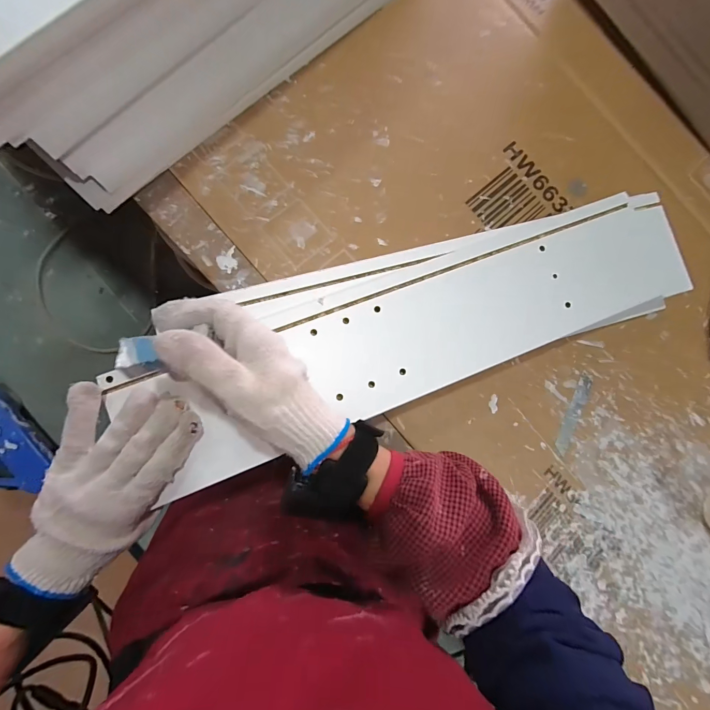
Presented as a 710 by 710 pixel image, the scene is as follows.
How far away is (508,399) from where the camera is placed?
1.346 ft

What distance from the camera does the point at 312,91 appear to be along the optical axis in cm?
43.0

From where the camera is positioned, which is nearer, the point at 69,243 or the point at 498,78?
the point at 498,78

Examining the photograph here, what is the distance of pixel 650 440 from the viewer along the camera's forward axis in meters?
0.425

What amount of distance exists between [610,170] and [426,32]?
294 millimetres

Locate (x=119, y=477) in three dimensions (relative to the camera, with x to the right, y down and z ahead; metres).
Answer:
(-0.180, 0.094, 0.273)

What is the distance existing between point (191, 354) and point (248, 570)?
0.633 feet

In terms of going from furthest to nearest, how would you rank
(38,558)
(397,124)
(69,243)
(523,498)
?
(69,243) → (397,124) → (523,498) → (38,558)

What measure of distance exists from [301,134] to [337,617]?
46.3 centimetres

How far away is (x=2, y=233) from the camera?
43.15 inches

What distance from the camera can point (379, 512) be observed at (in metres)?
0.253

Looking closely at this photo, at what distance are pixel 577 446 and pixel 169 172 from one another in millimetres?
554

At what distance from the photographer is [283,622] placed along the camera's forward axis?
0.627 ft

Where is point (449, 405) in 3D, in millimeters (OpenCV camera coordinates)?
(107, 59, 405)

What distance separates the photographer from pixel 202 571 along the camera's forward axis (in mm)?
307

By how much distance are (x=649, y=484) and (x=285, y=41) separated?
651 mm

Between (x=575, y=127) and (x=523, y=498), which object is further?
(x=575, y=127)

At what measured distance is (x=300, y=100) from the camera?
427mm

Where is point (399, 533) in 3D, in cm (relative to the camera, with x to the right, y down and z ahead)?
(2.9, 11.9, 23.5)

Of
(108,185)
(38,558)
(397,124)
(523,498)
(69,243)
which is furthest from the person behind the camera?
(69,243)

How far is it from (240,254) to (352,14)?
0.321 meters

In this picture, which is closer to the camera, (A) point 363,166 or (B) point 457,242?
(B) point 457,242

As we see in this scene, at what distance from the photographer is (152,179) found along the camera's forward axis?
1.278ft
